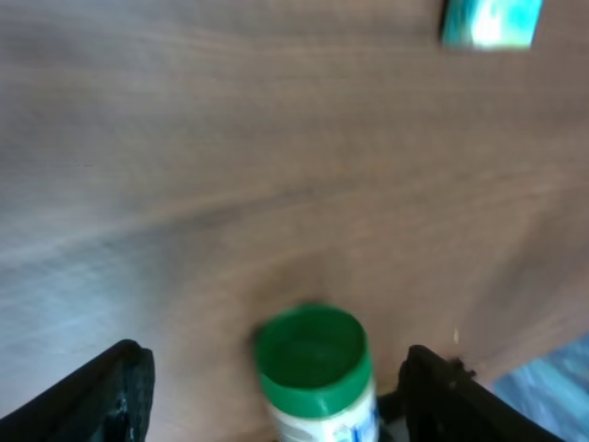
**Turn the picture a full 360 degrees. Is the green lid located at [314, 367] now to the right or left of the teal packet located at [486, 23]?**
left

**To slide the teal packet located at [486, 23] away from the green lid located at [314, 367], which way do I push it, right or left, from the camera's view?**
right

